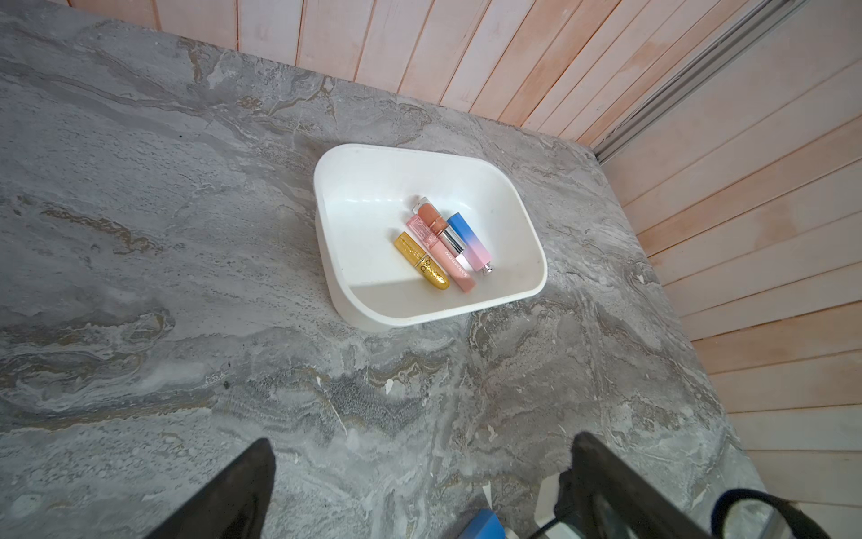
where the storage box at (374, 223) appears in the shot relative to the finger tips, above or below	above
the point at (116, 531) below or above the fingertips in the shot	below
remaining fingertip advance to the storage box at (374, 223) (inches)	10
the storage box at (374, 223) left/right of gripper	left
